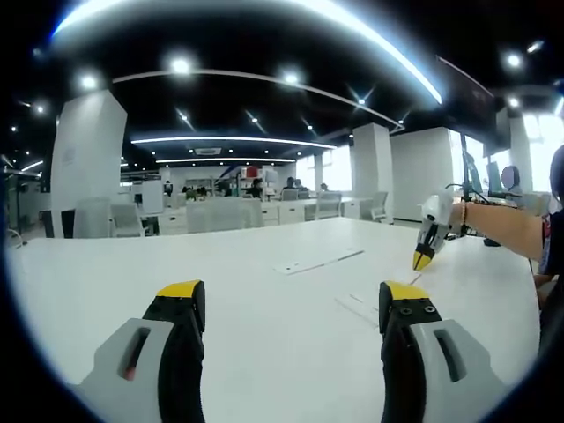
**What's the distance to point column 367, row 259 from the camera position? (Unit: m) Tell me briefly.**
0.57 m.

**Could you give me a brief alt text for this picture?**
Wrist-camera view of a white office table

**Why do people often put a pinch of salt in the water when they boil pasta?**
To season the pasta

**depth from camera for the long strip at pixel column 317, row 261
(Unit: m) Tell me briefly.**
I'd estimate 0.60 m.

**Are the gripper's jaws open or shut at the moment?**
The gripper is open, with a wide gap between its two fingers.

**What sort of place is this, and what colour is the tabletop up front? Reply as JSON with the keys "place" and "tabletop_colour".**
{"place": "open-plan office", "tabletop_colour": "white"}

**Hey, which is nearer the camera, point column 388, row 352 or point column 166, row 133? Tell me briefly.**
It's point column 388, row 352.

**In this picture, how far from the camera is point column 310, row 211? (Unit: m) Tell me briefly.**
Looks like 3.01 m.

